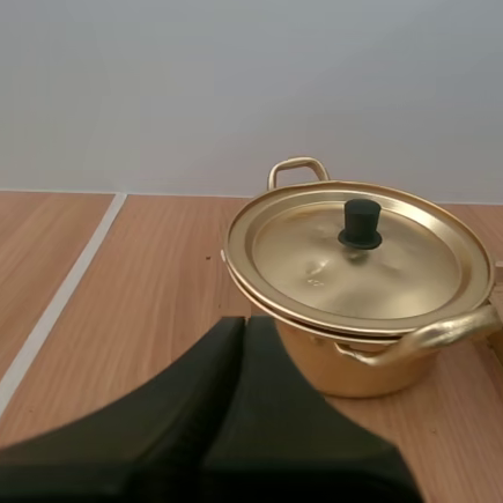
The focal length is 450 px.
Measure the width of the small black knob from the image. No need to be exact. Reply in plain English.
The small black knob: about 2 cm.
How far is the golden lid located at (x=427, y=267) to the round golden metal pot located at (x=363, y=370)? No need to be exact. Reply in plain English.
Roughly 7 cm in a straight line.
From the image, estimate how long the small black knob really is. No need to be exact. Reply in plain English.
3 cm or so.
